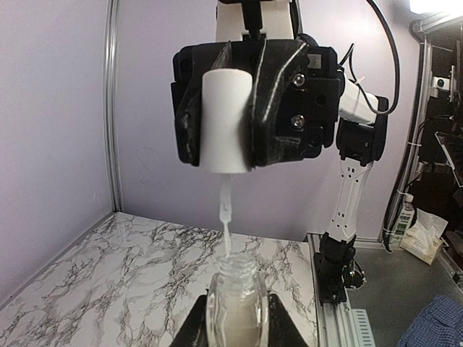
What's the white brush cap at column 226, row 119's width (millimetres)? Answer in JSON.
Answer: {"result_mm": 13}
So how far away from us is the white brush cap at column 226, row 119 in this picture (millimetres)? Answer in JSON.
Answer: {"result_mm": 67}
